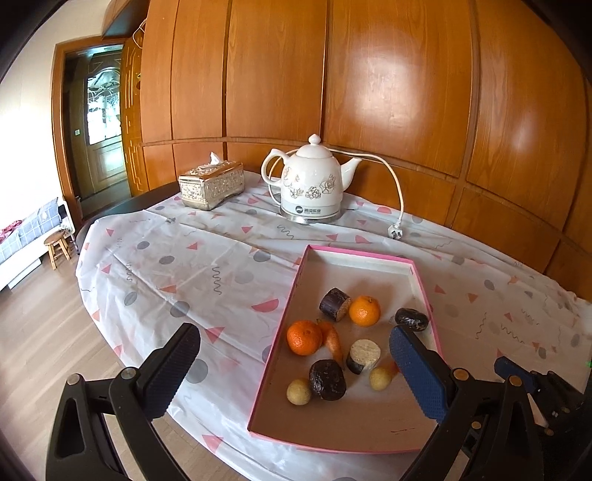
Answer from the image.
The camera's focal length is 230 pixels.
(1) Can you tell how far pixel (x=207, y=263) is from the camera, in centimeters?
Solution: 37.8 centimeters
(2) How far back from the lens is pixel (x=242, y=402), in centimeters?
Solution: 18.9 centimeters
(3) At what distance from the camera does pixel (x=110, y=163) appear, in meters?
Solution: 2.760 meters
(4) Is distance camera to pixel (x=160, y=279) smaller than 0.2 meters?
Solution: no
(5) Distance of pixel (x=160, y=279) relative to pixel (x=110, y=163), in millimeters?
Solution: 4233 millimeters
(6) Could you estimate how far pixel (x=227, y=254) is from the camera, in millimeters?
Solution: 399 millimeters
